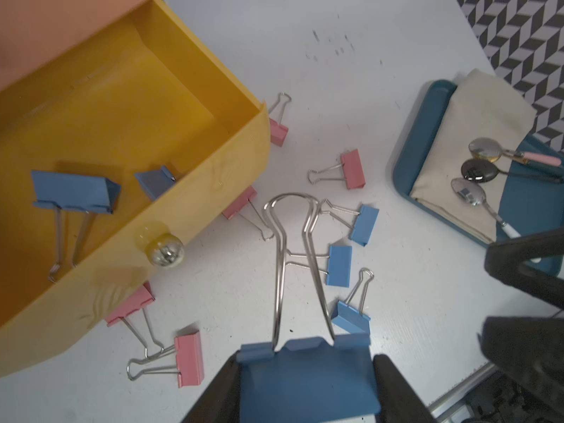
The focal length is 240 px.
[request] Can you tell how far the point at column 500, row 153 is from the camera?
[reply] It's about 355 mm away.
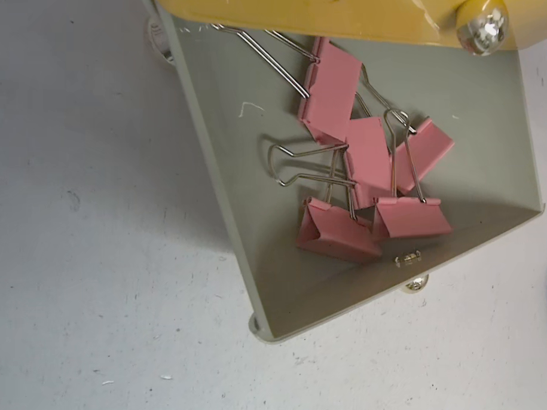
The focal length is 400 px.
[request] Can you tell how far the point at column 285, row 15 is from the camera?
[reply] It's about 147 mm away.
